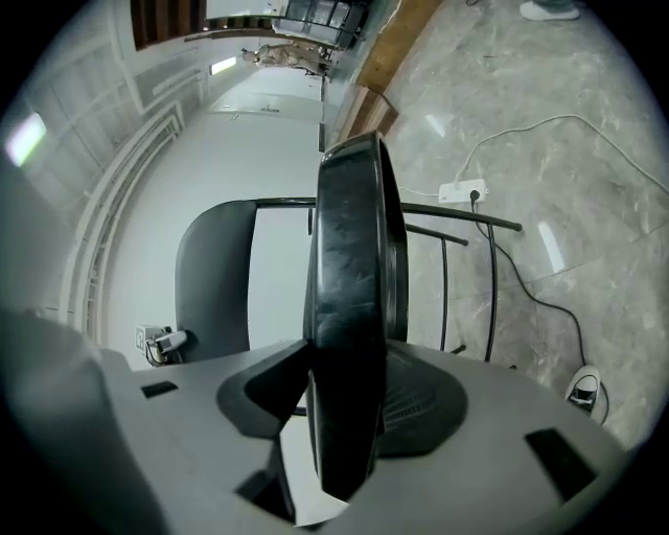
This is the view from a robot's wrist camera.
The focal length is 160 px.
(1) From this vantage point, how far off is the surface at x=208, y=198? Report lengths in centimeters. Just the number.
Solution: 123.9
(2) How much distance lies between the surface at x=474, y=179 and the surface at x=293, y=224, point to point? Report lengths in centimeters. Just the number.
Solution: 137.0
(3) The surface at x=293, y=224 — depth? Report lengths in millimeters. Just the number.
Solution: 1446
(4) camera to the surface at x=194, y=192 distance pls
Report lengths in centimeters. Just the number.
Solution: 120.1
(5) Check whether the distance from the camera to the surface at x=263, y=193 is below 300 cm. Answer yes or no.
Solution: yes
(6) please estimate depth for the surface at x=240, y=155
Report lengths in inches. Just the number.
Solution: 59.5
